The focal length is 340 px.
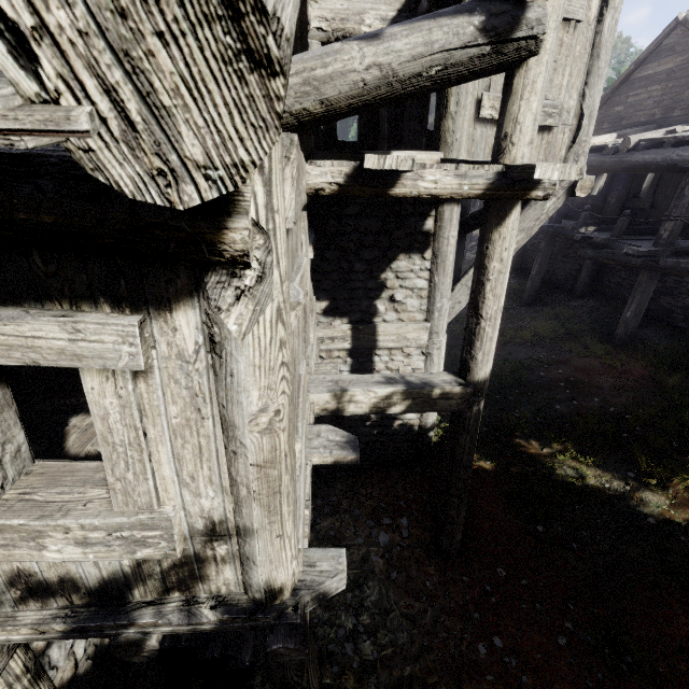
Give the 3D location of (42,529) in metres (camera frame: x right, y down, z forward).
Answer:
(-1.71, 1.05, 1.95)

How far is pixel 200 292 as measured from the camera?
1.58 m

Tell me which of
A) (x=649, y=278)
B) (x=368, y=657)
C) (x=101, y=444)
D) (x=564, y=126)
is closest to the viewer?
(x=101, y=444)

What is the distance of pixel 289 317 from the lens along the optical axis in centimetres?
178

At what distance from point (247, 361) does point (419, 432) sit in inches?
271

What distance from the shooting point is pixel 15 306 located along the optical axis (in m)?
1.57

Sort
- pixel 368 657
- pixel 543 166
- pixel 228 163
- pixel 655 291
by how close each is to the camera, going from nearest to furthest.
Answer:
pixel 228 163, pixel 543 166, pixel 368 657, pixel 655 291

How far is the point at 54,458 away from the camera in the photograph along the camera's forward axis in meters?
3.40

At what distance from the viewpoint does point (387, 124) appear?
9328 mm

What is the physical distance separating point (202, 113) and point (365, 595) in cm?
711

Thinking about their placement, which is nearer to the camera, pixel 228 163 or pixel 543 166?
pixel 228 163

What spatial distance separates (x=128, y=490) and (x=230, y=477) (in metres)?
0.57

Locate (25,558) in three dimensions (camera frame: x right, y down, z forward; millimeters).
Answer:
(-1886, 1262, 2035)

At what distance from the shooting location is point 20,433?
2.19m

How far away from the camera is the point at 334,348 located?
22.3ft

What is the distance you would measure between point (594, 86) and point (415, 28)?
416cm

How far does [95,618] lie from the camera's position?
2.29 meters

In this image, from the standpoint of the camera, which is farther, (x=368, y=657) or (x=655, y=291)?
(x=655, y=291)

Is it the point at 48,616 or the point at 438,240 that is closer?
the point at 48,616

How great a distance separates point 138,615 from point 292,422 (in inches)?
69.2

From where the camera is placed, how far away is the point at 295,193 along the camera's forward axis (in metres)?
1.69

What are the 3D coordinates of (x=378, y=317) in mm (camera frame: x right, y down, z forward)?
(659, -533, 6691)

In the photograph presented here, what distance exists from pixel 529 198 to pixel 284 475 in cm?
383
